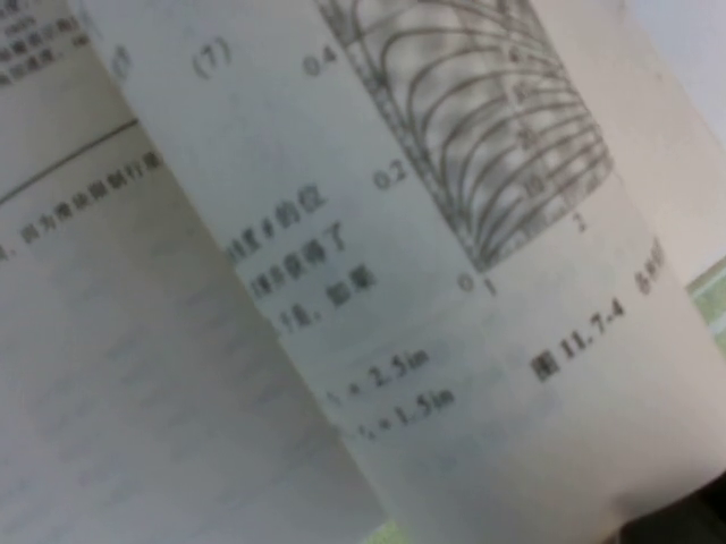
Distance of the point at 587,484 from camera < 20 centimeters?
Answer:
Yes.
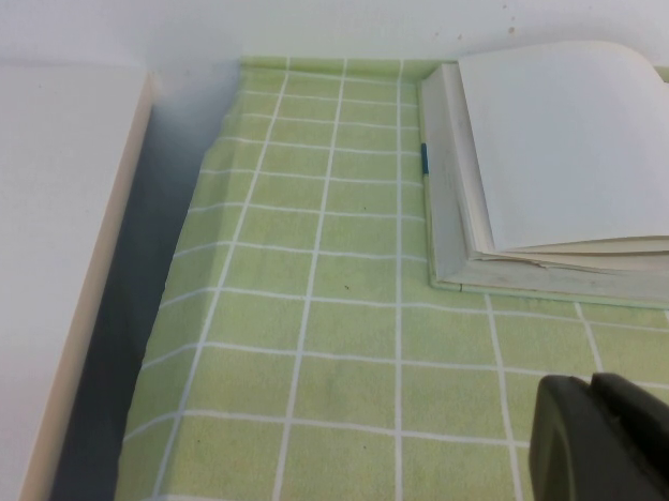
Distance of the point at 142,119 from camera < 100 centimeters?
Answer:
Yes.
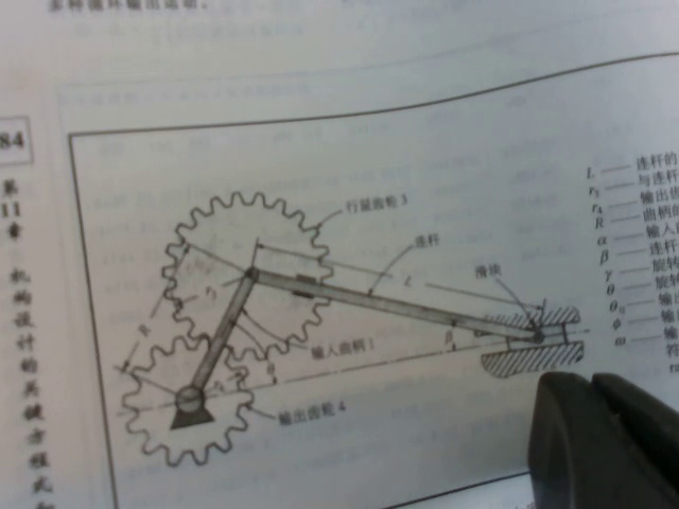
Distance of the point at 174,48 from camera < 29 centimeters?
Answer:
Yes.
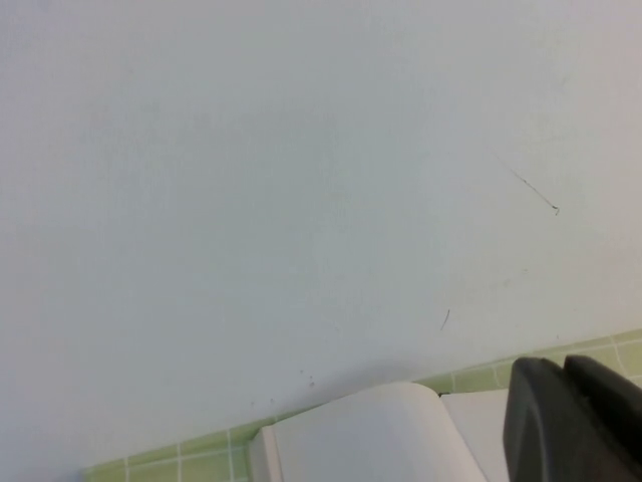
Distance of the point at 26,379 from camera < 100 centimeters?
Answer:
Yes.
